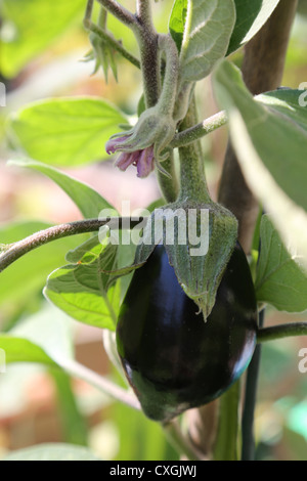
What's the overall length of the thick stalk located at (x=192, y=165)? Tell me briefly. Probably 5.6 cm.
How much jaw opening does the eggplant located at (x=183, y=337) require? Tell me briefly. My estimate is 7.4 cm.
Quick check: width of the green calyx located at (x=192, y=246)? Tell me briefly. My estimate is 5.7 cm.
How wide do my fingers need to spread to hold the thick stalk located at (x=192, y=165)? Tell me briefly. About 1.3 cm.
